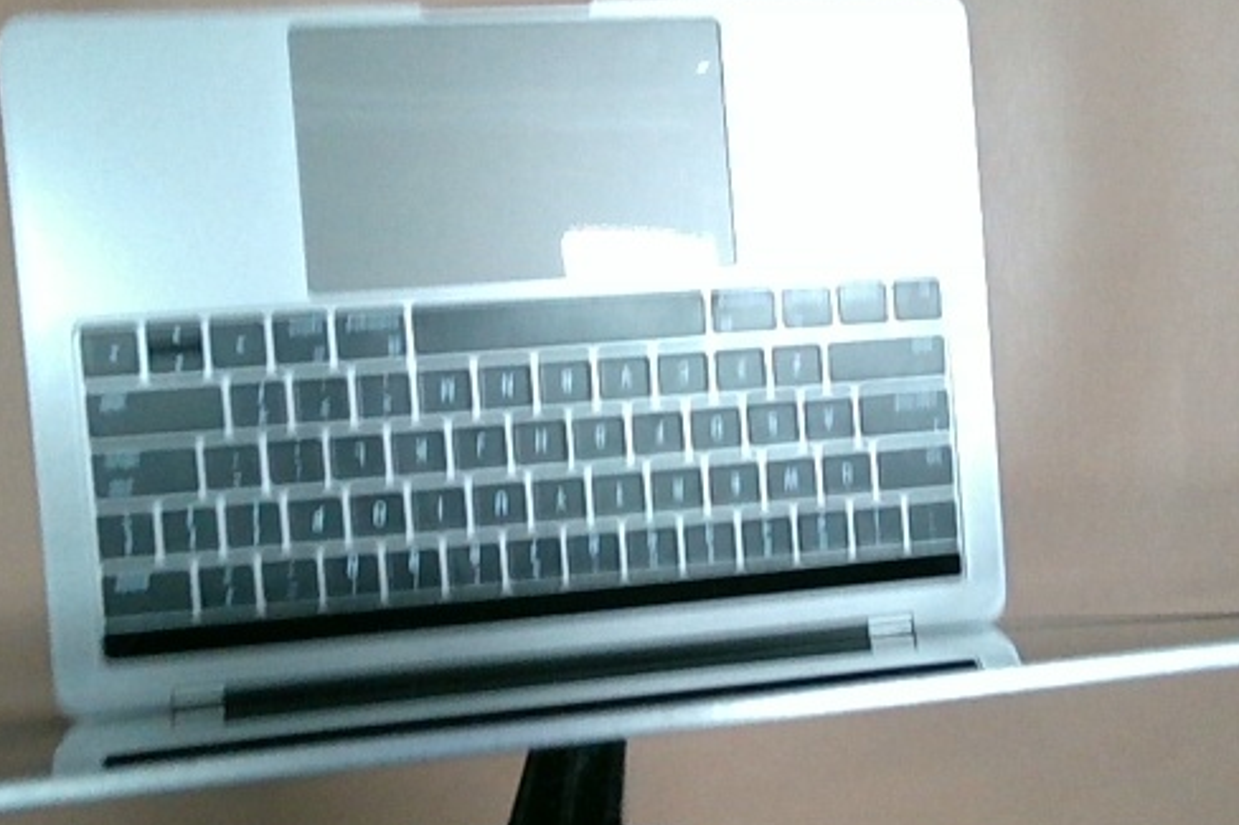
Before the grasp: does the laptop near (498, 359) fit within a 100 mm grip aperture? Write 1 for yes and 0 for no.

0

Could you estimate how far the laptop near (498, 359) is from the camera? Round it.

Relative to the camera, the laptop near (498, 359) sits at a depth of 12 in.

